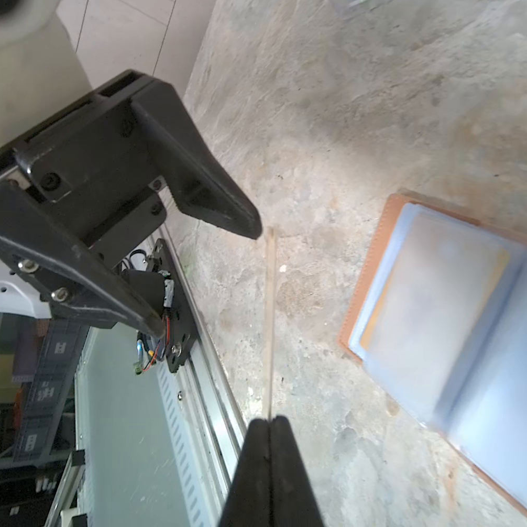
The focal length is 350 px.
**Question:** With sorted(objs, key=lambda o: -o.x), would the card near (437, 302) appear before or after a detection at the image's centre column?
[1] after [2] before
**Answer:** [2] before

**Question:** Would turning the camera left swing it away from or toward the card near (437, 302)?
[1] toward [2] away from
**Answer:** [2] away from

